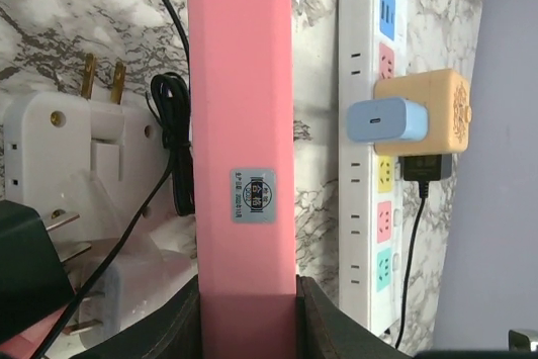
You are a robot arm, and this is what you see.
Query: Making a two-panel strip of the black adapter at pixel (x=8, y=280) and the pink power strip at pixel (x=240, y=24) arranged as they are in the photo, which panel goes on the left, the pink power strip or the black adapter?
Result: The black adapter
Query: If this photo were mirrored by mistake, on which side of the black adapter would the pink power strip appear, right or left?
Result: Left
